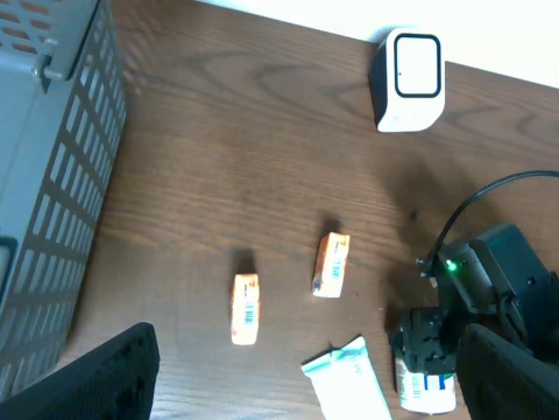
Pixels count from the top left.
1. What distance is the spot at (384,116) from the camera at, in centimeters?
around 51.9 cm
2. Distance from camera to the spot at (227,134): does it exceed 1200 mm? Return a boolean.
false
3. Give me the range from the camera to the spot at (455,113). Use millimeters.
around 587 mm
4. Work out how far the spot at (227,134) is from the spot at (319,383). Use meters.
around 0.335 m
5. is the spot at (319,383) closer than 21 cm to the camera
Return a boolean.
false
